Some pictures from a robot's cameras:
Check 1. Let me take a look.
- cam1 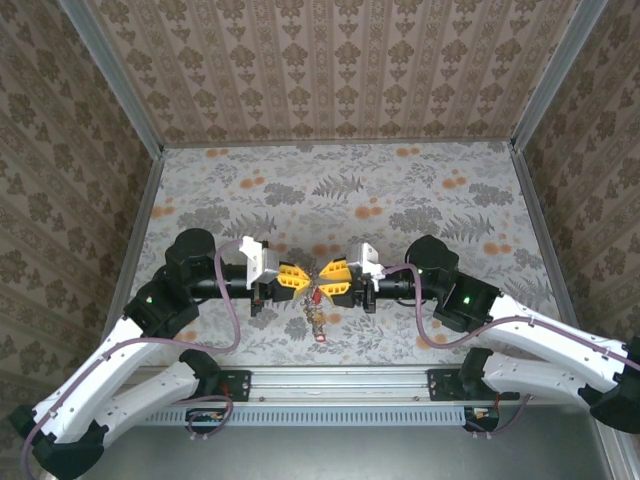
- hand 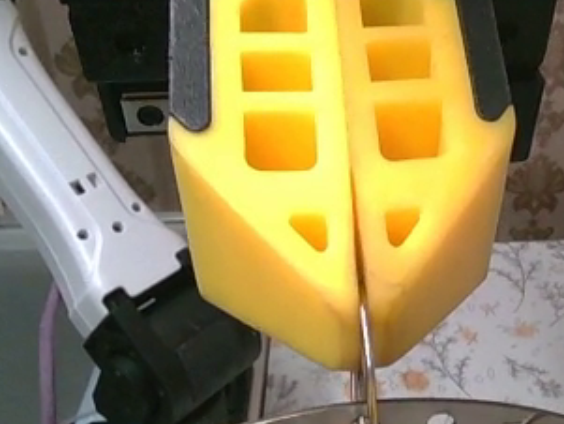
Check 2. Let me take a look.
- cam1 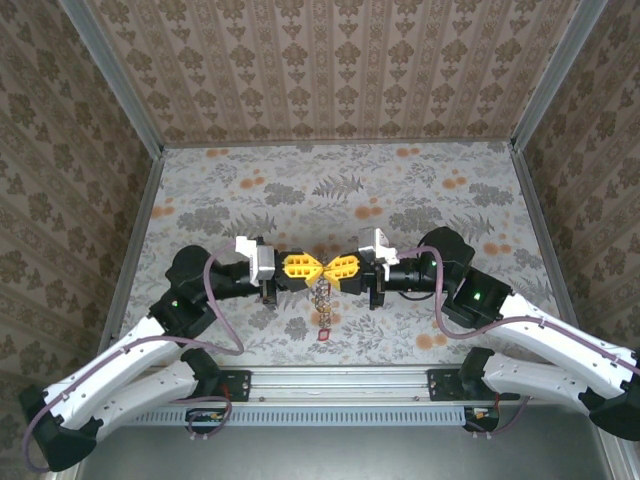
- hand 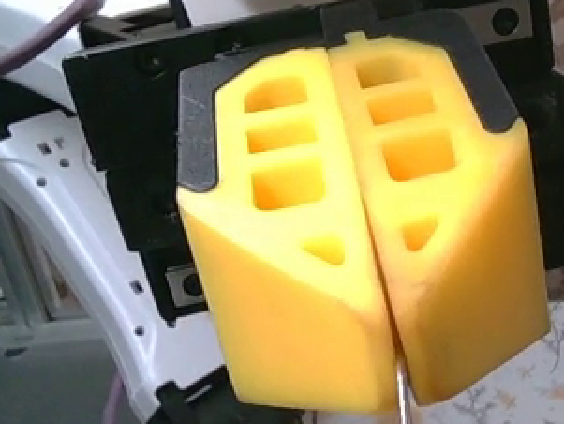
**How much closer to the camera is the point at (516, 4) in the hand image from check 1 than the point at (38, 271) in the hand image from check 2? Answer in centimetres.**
63.8

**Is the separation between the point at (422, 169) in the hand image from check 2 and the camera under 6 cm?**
no

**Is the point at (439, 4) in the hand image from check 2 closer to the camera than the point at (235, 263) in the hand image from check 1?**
no

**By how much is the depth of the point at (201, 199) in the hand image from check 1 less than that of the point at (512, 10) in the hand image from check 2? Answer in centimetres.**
4.9

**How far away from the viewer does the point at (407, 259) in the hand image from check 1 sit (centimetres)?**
9.6

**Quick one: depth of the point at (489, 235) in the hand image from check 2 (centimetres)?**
9.0

